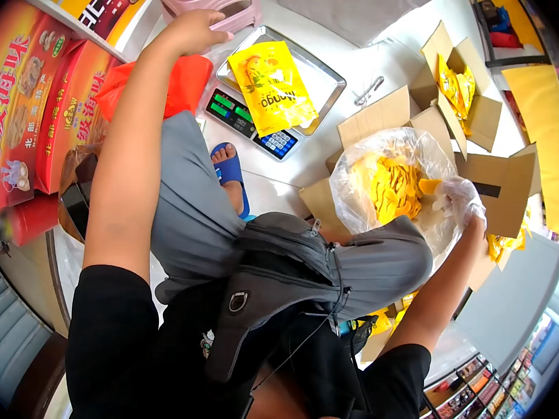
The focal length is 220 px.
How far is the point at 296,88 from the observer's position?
1.682ft

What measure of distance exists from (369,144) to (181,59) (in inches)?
20.20

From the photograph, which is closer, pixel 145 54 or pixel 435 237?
pixel 145 54

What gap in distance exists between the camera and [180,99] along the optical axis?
379 millimetres

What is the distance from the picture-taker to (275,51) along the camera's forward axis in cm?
47.6

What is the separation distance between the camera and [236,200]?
0.595 m

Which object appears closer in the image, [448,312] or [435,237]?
[448,312]

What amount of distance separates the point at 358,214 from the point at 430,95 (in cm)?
63.8

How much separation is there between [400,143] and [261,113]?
0.380 meters

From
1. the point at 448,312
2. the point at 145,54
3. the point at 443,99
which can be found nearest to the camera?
the point at 145,54

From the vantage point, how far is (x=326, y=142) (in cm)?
71.0

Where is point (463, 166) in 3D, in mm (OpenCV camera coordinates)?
(762, -169, 635)

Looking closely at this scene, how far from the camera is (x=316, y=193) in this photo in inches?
24.01

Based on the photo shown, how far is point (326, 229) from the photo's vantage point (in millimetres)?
654

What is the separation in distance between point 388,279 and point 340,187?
0.289 metres

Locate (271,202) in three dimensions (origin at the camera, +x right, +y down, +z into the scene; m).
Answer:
(-0.026, -0.023, 0.717)

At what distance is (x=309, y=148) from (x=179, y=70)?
474mm

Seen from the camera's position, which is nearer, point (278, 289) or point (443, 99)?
point (278, 289)

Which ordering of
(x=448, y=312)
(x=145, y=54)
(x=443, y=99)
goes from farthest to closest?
(x=443, y=99), (x=448, y=312), (x=145, y=54)

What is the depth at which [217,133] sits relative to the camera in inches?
24.63

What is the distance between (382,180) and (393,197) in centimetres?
8.8

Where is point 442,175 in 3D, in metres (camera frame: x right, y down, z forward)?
(0.490, -0.097, 0.503)

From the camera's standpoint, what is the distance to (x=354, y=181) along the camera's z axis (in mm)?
576
